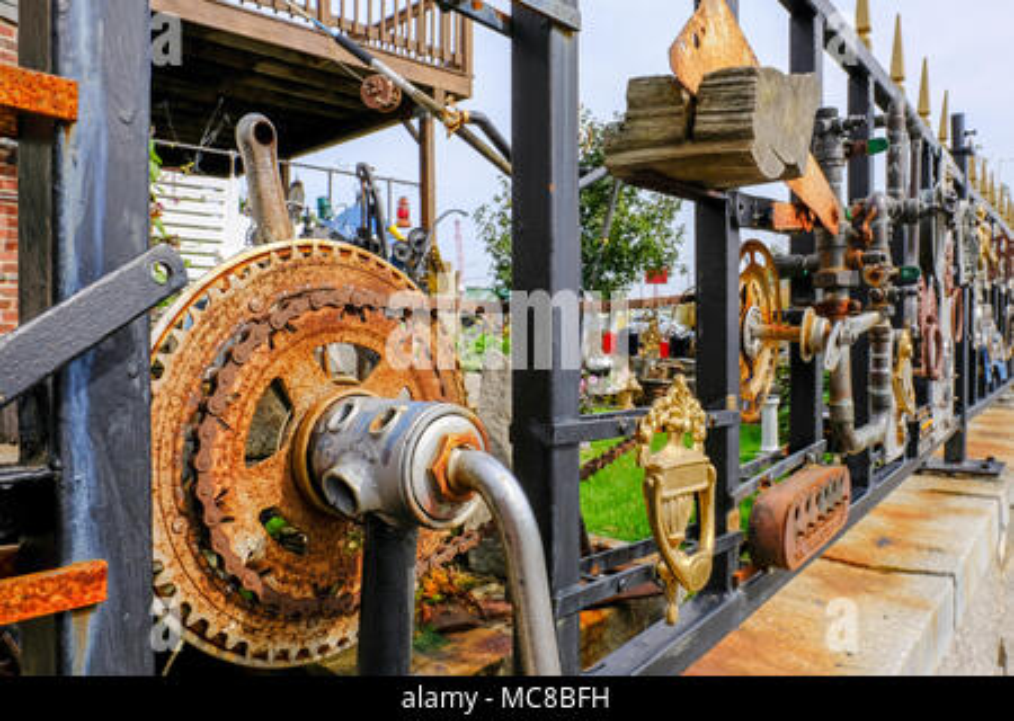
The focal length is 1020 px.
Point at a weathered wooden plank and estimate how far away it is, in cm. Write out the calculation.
Pixel: (717, 129)
Edge pixels: (607, 145), (814, 118)
Size in pixels = sqrt((814 - 607)^2 + (145 - 118)^2) = 209 px
Real size ≈ 14.5 cm
Depth = focal length * real size / size in pixels = 1020 * 14.5 / 209 = 70.8 cm
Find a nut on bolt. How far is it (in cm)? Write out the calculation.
Pixel: (447, 460)
Edge pixels: (447, 499), (460, 433)
Size in pixels = sqrt((460 - 447)^2 + (499 - 433)^2) = 67 px
Real size ≈ 3.7 cm
Depth = focal length * real size / size in pixels = 1020 * 3.7 / 67 = 56.3 cm
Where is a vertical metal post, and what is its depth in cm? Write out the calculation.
Pixel: (803, 244)
Edge pixels: (798, 10), (803, 447)
Size in pixels = sqrt((803 - 798)^2 + (447 - 10)^2) = 437 px
Real size ≈ 46.6 cm
Depth = focal length * real size / size in pixels = 1020 * 46.6 / 437 = 108.8 cm
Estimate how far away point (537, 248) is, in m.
0.640
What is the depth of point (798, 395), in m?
1.088
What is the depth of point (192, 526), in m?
0.545
